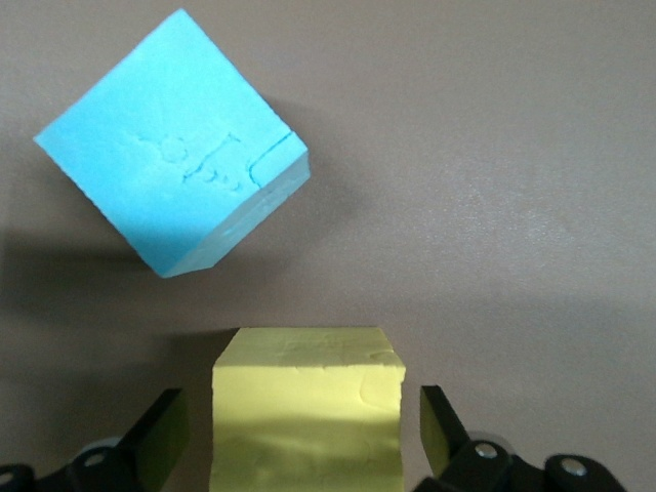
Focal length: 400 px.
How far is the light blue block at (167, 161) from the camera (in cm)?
12.5
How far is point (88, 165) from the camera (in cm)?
12.1
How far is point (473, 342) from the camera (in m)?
0.187
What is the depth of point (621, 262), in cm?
18.9
